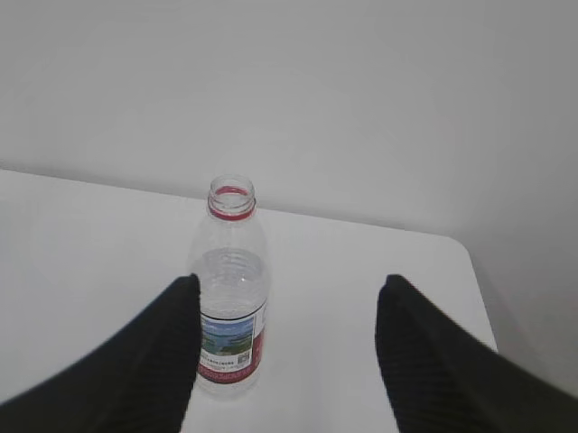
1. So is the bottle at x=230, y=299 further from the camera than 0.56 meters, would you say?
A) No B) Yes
A
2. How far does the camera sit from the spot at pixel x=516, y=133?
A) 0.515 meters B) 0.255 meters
A
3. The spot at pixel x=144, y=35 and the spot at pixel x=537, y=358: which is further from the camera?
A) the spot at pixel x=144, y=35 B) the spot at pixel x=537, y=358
B
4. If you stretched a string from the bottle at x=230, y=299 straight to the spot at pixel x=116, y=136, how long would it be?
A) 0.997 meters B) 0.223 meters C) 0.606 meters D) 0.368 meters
D
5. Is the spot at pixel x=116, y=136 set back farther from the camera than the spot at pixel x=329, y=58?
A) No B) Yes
B
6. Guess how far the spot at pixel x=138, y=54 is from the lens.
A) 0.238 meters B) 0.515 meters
B
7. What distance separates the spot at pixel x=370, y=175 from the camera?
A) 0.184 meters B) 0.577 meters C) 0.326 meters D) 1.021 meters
B
